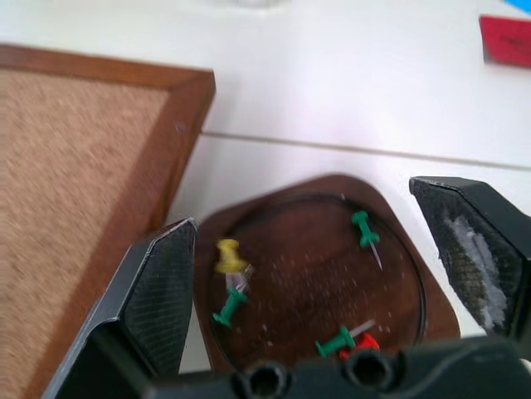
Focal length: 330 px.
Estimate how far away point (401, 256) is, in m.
0.161
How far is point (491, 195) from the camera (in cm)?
7.2
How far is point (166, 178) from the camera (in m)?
0.150
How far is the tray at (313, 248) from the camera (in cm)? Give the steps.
Actual size ≈ 7.7 cm
Edges: (300, 183), (331, 337)
Apparent size = √((331 - 300)² + (337 - 183)²) = 157 px
Distance = focal length × actual size / apparent size = 330 × 7.7 / 157 = 16.2 cm
